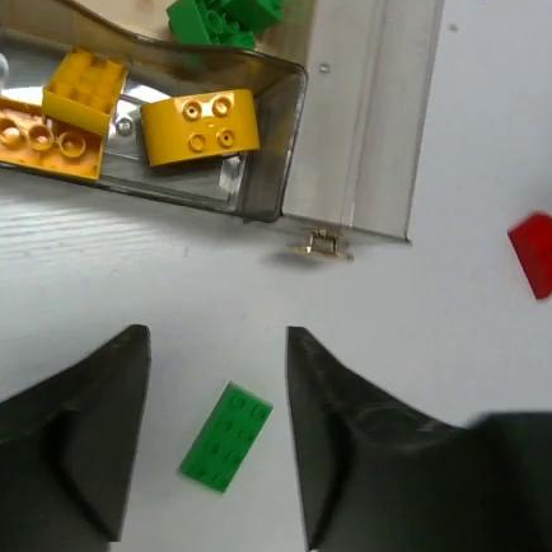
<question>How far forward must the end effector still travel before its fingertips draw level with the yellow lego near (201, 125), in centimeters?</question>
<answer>around 14.5 centimeters</answer>
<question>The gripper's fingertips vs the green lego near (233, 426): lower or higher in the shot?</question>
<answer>higher</answer>
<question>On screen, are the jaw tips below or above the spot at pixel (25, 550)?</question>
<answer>above</answer>
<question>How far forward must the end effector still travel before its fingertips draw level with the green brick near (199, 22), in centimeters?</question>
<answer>around 18.9 centimeters</answer>
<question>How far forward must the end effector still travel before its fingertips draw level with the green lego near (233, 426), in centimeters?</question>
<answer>around 4.5 centimeters</answer>
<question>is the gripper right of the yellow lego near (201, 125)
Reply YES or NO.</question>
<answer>YES</answer>
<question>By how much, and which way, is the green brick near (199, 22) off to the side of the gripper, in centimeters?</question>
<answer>1.4 centimeters left</answer>
